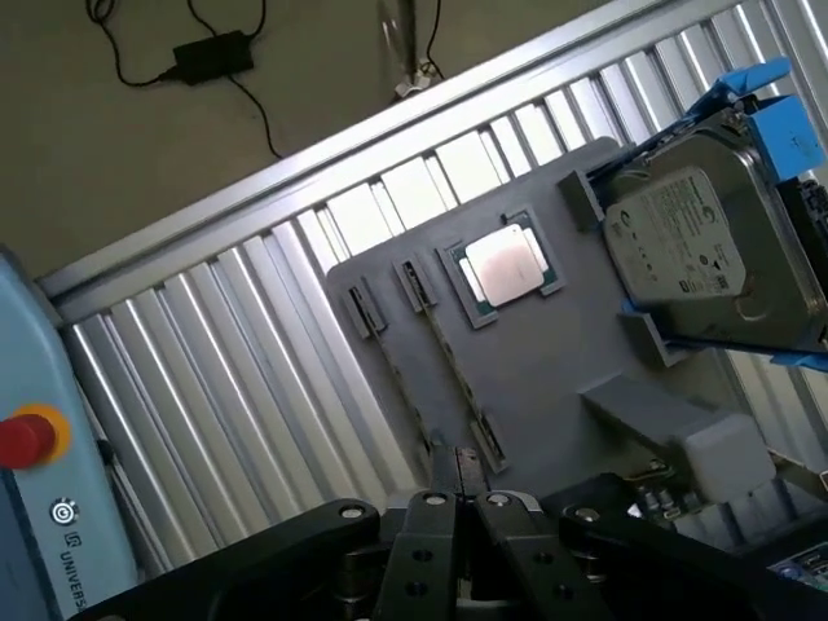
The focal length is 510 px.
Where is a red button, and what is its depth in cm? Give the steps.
Position in the image: (27, 436)
Opposite edges: (27, 414), (27, 467)
Span in the image = 467 - 414 = 53 px
Physical span: about 2.9 cm
Depth = focal length * physical span / span in the image = 510 * 2.9 / 53 = 27.9 cm
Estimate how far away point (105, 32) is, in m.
1.183
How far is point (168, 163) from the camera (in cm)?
118.7
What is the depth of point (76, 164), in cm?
119.3
